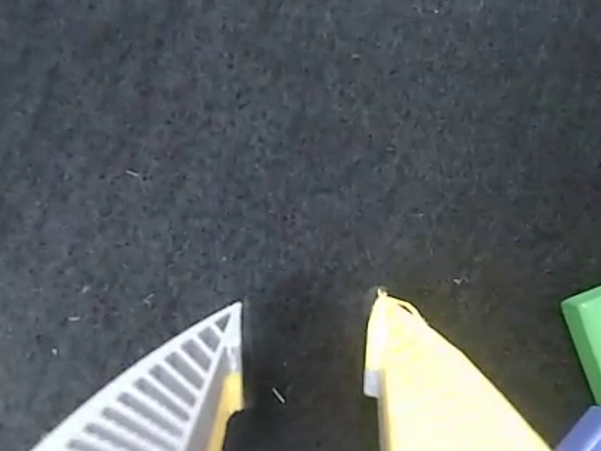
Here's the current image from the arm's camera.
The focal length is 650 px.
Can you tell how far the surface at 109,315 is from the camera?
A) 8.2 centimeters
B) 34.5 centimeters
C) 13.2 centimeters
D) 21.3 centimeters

C)

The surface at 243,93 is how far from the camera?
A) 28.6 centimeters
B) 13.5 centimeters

B)

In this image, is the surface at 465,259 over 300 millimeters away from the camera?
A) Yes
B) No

B)

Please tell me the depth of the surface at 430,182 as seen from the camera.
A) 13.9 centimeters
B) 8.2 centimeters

A)

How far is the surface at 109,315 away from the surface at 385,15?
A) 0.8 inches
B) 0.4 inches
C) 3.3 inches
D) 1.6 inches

C)

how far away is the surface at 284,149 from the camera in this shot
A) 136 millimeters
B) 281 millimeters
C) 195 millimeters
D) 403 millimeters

A)

